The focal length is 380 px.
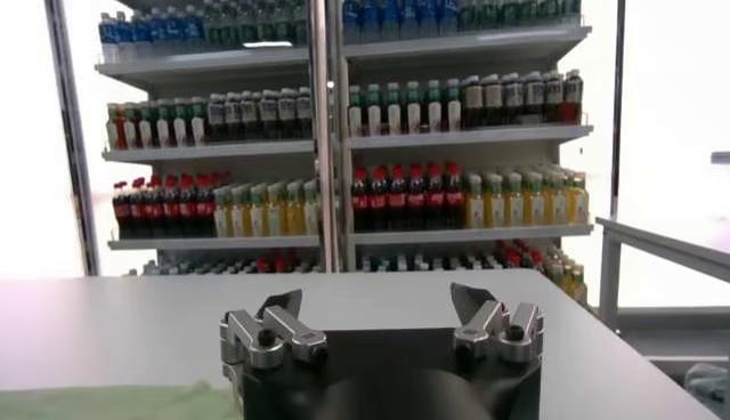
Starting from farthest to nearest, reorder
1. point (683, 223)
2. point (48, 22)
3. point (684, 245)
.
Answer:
point (48, 22) > point (683, 223) > point (684, 245)

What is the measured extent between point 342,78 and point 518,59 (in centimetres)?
75.7

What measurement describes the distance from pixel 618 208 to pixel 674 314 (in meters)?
1.165

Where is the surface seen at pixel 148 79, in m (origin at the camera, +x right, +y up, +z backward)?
(-0.950, 0.582, -1.617)

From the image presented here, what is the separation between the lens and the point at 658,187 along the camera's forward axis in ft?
6.082

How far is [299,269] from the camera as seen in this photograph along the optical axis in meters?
1.511

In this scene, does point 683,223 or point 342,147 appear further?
point 342,147

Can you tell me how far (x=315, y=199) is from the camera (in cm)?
144.0

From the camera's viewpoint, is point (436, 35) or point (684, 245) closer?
point (684, 245)

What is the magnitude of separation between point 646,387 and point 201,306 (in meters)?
0.560

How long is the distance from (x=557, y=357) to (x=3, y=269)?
121.81 inches

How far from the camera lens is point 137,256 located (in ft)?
7.143

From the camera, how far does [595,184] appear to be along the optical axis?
174.9 cm

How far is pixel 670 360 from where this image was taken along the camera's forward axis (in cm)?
122.8

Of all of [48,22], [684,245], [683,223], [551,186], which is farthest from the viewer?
[48,22]

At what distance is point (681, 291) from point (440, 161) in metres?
1.467

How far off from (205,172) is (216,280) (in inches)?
48.67

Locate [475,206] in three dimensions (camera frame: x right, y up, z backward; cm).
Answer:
(38.7, 3.2, -138.2)

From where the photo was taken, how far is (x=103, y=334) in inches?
19.48

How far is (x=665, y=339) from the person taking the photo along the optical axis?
6.329ft

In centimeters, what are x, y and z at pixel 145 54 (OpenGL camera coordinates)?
(-88.9, 63.6, -148.8)

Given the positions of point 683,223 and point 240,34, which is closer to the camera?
point 683,223

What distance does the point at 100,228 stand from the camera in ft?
7.251
